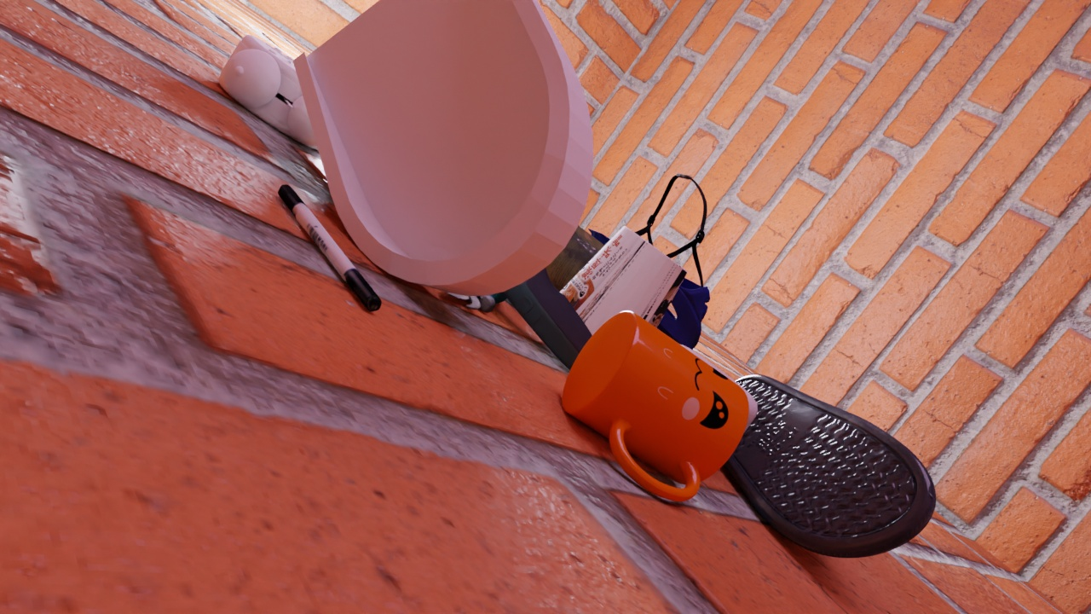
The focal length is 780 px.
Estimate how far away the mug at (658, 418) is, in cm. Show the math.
Opposite edges: (577, 356), (727, 461)
Actual size ≈ 11.8 cm
Size in the image = √((727 − 577)² + (461 − 356)²) = 183 px
Distance = focal length × actual size ÷ size in the image = 780 × 11.8 ÷ 183 = 50.3 cm
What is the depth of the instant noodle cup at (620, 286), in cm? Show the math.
Opposite edges: (665, 254), (589, 332)
Actual size ≈ 12.0 cm
Size in the image = √((665 − 589)² + (332 − 254)²) = 109 px
Distance = focal length × actual size ÷ size in the image = 780 × 12.0 ÷ 109 = 85.9 cm
